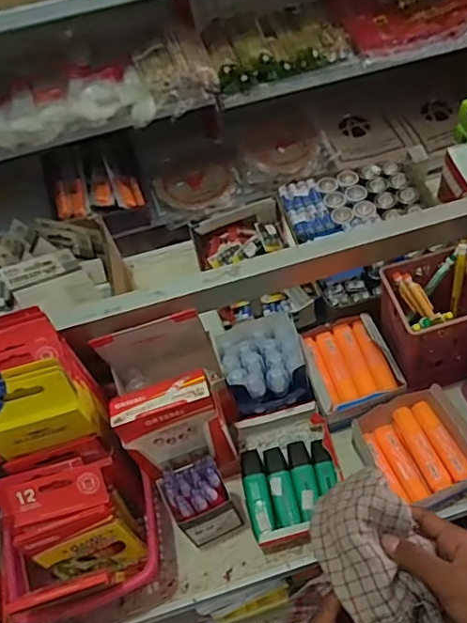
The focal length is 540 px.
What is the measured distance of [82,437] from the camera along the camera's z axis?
522 millimetres

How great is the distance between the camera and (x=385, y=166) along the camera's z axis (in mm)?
811

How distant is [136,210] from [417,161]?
3.104 feet

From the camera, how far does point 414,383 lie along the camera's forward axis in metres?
0.602

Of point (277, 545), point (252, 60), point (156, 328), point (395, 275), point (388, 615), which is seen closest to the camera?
point (388, 615)

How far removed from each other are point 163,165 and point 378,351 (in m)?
1.217

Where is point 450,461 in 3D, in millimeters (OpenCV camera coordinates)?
(241, 167, 545)

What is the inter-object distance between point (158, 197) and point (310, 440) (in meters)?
1.175

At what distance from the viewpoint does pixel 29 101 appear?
1455 mm

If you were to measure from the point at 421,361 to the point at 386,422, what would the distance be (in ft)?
0.276

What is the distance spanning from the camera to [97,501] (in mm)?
514

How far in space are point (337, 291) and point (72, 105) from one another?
91.7 cm

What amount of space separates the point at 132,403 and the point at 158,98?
41.29 inches

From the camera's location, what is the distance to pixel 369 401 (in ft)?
1.956

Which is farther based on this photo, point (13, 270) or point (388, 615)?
point (13, 270)

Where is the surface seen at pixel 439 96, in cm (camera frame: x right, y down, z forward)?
(63.9, -63.5, 169.3)

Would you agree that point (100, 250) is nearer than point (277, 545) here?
No

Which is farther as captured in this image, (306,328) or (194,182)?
(194,182)

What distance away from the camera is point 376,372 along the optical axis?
0.615m

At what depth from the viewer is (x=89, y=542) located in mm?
522

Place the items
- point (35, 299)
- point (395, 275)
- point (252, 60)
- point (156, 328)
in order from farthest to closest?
point (252, 60) > point (35, 299) > point (156, 328) > point (395, 275)

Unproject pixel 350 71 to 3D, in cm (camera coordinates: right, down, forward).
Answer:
(30.3, -56.8, 141.1)

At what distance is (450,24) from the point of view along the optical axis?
1.375 metres
